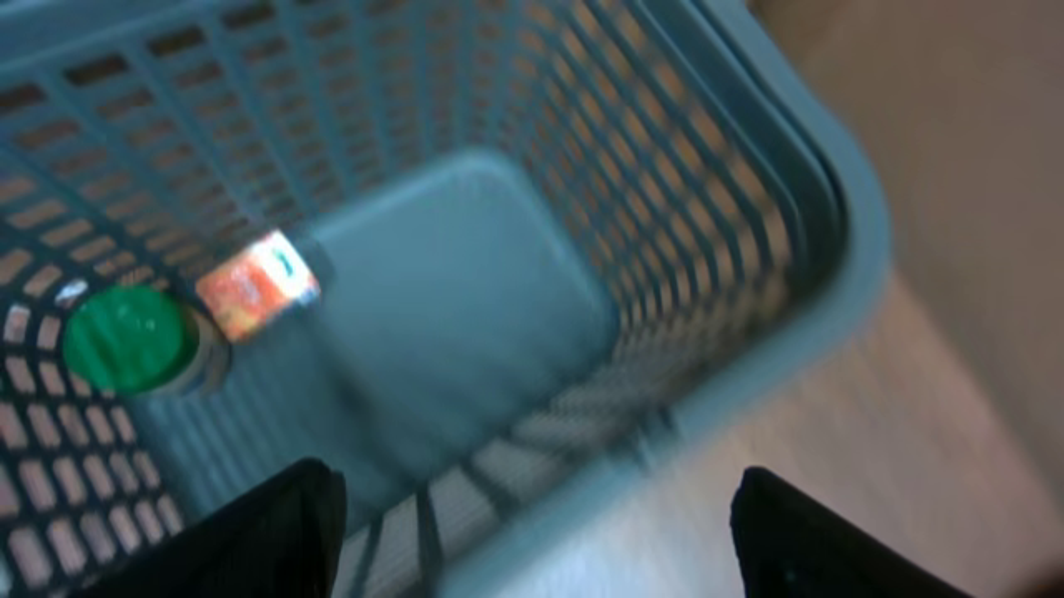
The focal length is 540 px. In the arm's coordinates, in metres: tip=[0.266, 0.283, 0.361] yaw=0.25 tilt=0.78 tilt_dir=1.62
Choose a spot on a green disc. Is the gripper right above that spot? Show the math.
Green disc: pixel (127, 334)
Going straight down, the gripper lands at: (448, 474)
Error right in the picture ≈ -0.201 m
Error up in the picture ≈ 0.078 m
Picture right, in the arm's axes = (cos(yaw), sin(yaw)) = (cos(0.25), sin(0.25)) = (0.969, 0.247)
Picture up, in the arm's axes = (-sin(yaw), cos(yaw)) = (-0.247, 0.969)
Move = error right × picture right + error up × picture up = -0.201 × (0.969, 0.247) + 0.078 × (-0.247, 0.969) = (-0.214, 0.026) m
New position = tip + move = (0.266, 0.283) + (-0.214, 0.026) = (0.052, 0.309) m
Length of the move = √((-0.214)² + 0.026²) = 0.216 m
Lined up (within 0.02 m)? 0.216 ≥ 0.02, so no
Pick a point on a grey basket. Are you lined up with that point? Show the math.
Grey basket: pixel (559, 176)
Going straight down, the gripper lands at: (448, 474)
Error right in the picture ≈ 0.074 m
Error up in the picture ≈ 0.229 m
Picture right, in the arm's axes = (cos(yaw), sin(yaw)) = (cos(0.25), sin(0.25)) = (0.969, 0.247)
Picture up, in the arm's axes = (-sin(yaw), cos(yaw)) = (-0.247, 0.969)
Move = error right × picture right + error up × picture up = 0.074 × (0.969, 0.247) + 0.229 × (-0.247, 0.969) = (0.015, 0.240) m
New position = tip + move = (0.266, 0.283) + (0.015, 0.240) = (0.281, 0.523) m
Length of the move = √(0.015² + 0.240²) = 0.240 m
Lined up (within 0.02 m)? 0.240 ≥ 0.02, so no
